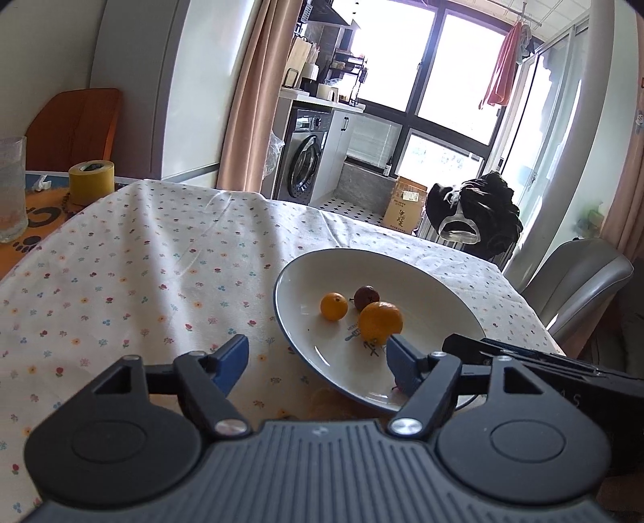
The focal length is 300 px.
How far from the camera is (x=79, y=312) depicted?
0.196 metres

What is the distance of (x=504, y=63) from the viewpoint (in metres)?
1.382

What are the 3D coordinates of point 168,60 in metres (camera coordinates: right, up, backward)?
(-0.449, 0.623, -0.650)

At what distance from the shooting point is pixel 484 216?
1.068 metres

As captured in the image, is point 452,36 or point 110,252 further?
point 452,36

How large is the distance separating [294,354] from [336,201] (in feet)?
8.734

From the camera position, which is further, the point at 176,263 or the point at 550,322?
the point at 550,322

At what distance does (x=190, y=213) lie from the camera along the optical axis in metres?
0.394

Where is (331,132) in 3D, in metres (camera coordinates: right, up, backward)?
(0.096, 1.021, -2.087)

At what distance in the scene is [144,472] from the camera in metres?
0.040

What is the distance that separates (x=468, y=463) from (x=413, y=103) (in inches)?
113.96

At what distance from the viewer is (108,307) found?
214 mm

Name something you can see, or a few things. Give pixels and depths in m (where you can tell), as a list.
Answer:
- dark red fruit (366,297)
- white bowl (419,295): 0.319 m
- yellow tape roll (91,182): 0.335 m
- grey chair (580,278)

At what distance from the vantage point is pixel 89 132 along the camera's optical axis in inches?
27.48

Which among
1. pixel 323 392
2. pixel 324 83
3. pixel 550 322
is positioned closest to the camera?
pixel 323 392

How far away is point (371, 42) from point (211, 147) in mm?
2274

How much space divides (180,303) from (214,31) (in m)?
0.961

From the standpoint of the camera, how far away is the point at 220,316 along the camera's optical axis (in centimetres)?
25.2
